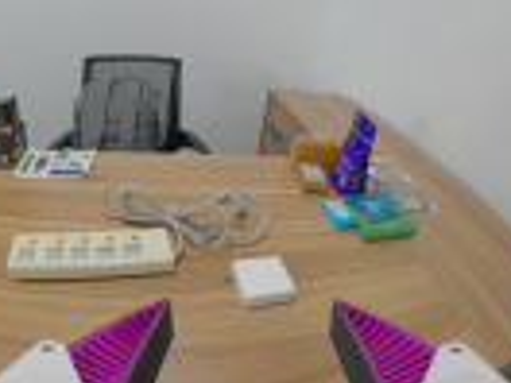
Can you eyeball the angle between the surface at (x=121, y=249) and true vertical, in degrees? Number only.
88
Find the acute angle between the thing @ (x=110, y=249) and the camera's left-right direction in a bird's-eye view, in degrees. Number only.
20
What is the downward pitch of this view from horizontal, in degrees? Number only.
31
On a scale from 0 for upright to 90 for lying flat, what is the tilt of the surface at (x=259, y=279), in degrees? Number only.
89
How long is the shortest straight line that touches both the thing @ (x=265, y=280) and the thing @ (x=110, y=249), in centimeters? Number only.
9.0
